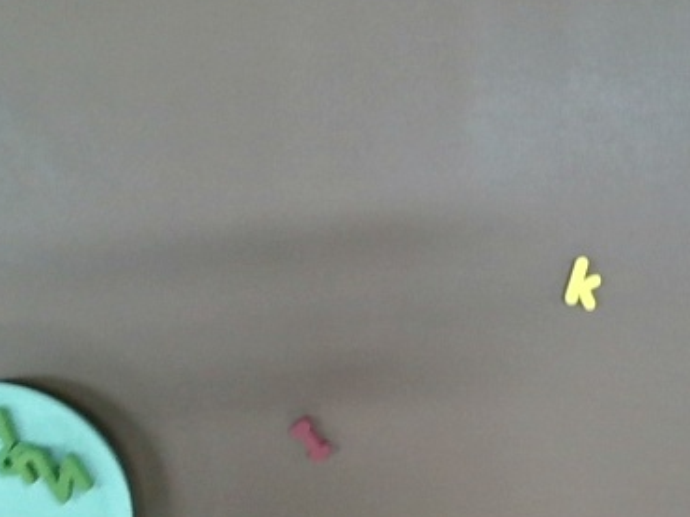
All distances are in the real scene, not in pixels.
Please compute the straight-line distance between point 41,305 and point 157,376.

around 10.0 cm

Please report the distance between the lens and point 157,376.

around 55.5 cm

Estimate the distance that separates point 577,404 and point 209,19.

around 37.3 cm

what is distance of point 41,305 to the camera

around 56.4 cm

